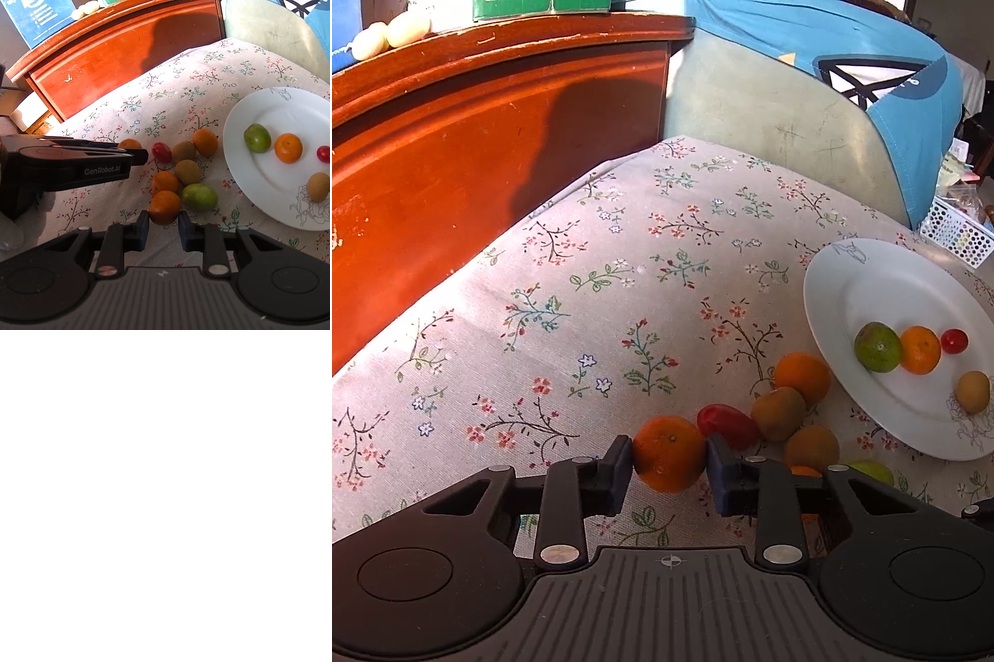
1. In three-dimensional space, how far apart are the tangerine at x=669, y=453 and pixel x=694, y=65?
0.414 metres
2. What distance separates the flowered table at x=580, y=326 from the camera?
0.227 metres
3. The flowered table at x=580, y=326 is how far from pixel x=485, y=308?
0.066 metres
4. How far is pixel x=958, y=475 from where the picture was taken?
0.173 metres
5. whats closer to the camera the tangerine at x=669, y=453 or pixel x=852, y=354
the tangerine at x=669, y=453
